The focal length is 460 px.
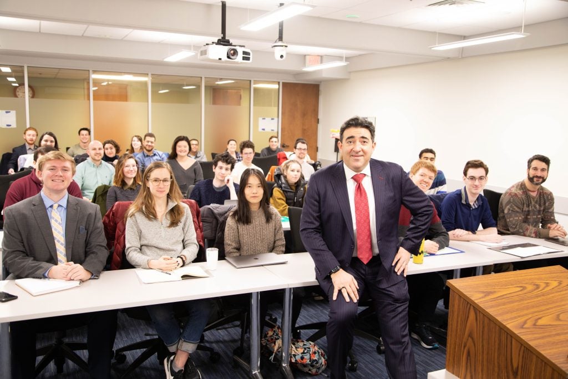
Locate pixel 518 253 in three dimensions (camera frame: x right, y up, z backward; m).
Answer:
(1.67, -0.45, -3.26)

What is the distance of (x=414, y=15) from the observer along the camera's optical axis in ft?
19.2

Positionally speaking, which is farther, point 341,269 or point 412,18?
point 412,18

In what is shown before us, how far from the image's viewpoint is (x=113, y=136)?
959 centimetres

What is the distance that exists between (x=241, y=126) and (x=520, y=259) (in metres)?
8.31

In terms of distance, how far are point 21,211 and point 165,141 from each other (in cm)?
786

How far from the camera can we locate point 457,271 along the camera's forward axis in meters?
3.15

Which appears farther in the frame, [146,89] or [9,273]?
[146,89]

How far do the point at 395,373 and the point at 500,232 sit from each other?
7.36 feet

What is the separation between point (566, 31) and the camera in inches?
220

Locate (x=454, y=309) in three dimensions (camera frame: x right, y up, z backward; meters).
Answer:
(0.55, -0.39, -1.49)

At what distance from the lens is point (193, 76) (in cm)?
1012

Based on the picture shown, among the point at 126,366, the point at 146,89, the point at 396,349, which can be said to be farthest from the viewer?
the point at 146,89

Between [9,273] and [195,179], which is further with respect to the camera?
[195,179]

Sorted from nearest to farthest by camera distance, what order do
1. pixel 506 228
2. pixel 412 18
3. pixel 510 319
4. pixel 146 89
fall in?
pixel 510 319, pixel 506 228, pixel 412 18, pixel 146 89

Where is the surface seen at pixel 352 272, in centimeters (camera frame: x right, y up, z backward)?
(39, -47, -259)

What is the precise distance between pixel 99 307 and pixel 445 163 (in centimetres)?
660

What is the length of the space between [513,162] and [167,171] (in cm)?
537

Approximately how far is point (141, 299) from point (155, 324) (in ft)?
1.48

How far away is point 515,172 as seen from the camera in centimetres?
645

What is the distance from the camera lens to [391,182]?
2.59 meters

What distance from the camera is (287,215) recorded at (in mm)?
4480

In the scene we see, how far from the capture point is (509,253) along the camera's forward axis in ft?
10.7
